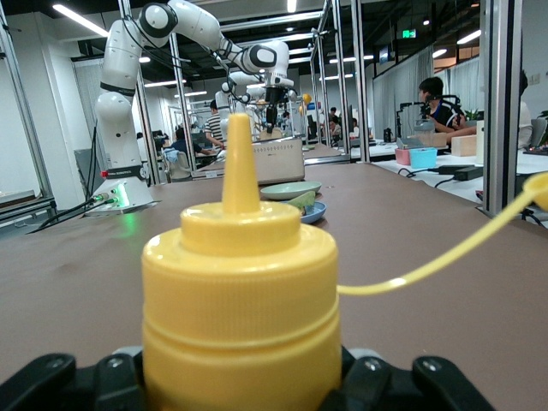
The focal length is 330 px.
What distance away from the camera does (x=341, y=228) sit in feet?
2.153

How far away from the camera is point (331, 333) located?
10.0cm

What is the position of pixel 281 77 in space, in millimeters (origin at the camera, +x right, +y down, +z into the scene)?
(22, -560, 1430)

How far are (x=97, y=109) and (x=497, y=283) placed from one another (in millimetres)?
1160

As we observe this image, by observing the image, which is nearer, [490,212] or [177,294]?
[177,294]

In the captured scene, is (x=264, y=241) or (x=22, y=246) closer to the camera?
(x=264, y=241)

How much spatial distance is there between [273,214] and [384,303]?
0.312 meters

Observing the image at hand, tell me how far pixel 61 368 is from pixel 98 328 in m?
0.325

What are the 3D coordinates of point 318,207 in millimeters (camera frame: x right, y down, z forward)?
(101, 2, 782)

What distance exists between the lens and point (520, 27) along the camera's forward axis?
560 mm

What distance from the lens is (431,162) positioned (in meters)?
1.423

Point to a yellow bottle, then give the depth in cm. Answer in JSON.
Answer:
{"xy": [241, 308], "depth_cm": 8.1}

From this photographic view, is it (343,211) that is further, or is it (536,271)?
(343,211)

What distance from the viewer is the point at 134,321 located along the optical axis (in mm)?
384

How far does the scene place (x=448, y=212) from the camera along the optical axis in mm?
678

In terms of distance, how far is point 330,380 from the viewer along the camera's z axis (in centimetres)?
9.8

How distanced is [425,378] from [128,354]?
9.4 cm

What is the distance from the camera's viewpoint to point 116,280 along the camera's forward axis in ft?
1.696
